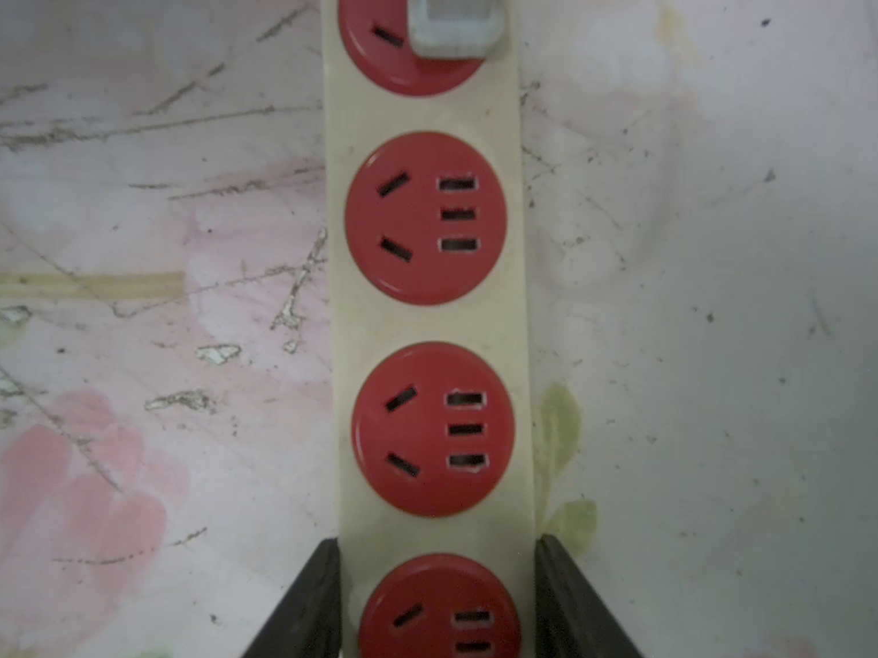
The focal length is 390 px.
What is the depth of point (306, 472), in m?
0.117
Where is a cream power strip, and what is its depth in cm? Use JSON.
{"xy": [429, 323], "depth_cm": 8.9}
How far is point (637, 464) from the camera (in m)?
0.118
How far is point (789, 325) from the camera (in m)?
0.119
